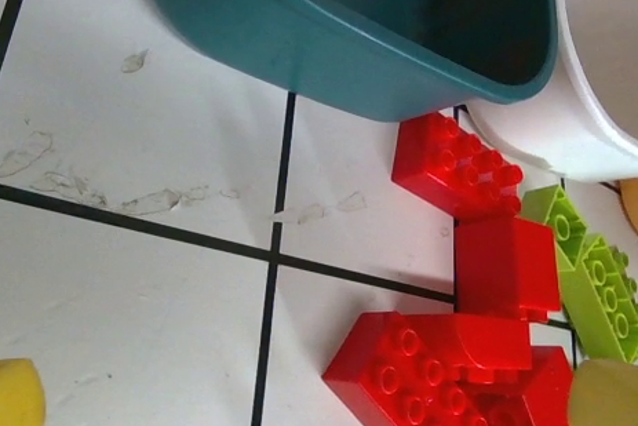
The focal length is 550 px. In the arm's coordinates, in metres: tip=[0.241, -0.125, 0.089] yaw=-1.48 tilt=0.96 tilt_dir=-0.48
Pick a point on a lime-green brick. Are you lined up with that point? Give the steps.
Lime-green brick: at (549, 207)
Going straight down, the gripper lands at: (130, 371)
Offset right in the picture ~ 0.194 m
Offset up in the picture ~ 0.074 m
Picture right, in the arm's axes = (cos(yaw), sin(yaw)) = (cos(-1.48), sin(-1.48)) = (0.091, -0.996)
Picture up, in the arm's axes = (-sin(yaw), cos(yaw)) = (0.996, 0.091)
Move = offset right * picture right + offset up * picture up = 0.194 * (0.091, -0.996) + 0.074 * (0.996, 0.091) = (0.091, -0.186) m
Target = tip + move = (0.241, -0.125) + (0.091, -0.186) = (0.332, -0.311) m
Distance to move = sqrt(0.091**2 + (-0.186)**2) = 0.207 m
Lined up (within 0.02 m)? 0.207 >= 0.02, so no
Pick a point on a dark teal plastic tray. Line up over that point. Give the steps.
Dark teal plastic tray: at (313, 24)
Going straight down, the gripper lands at: (130, 371)
Offset right in the picture ~ 0.020 m
Offset up in the picture ~ 0.090 m
Picture right, in the arm's axes = (cos(yaw), sin(yaw)) = (cos(-1.48), sin(-1.48)) = (0.091, -0.996)
Picture up, in the arm's axes = (-sin(yaw), cos(yaw)) = (0.996, 0.091)
Move = offset right * picture right + offset up * picture up = 0.020 * (0.091, -0.996) + 0.090 * (0.996, 0.091) = (0.091, -0.012) m
Target = tip + move = (0.241, -0.125) + (0.091, -0.012) = (0.332, -0.137) m
Distance to move = sqrt(0.091**2 + (-0.012)**2) = 0.092 m
Lined up before moving (within 0.02 m)? 0.092 >= 0.02, so no
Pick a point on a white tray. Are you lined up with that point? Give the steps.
White tray: at (622, 110)
Going straight down, the gripper lands at: (130, 371)
Offset right in the picture ~ 0.295 m
Offset up in the picture ~ 0.152 m
Picture right, in the arm's axes = (cos(yaw), sin(yaw)) = (cos(-1.48), sin(-1.48)) = (0.091, -0.996)
Picture up, in the arm's axes = (-sin(yaw), cos(yaw)) = (0.996, 0.091)
Move = offset right * picture right + offset up * picture up = 0.295 * (0.091, -0.996) + 0.152 * (0.996, 0.091) = (0.178, -0.280) m
Target = tip + move = (0.241, -0.125) + (0.178, -0.280) = (0.419, -0.405) m
Distance to move = sqrt(0.178**2 + (-0.280)**2) = 0.332 m
Lined up (within 0.02 m)? 0.332 >= 0.02, so no
